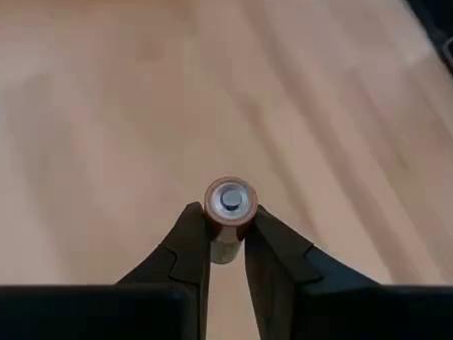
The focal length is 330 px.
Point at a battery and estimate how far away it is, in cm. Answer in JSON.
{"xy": [230, 197], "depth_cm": 9.1}
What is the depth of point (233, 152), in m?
0.281
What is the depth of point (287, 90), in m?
0.306
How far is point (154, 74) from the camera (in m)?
0.285
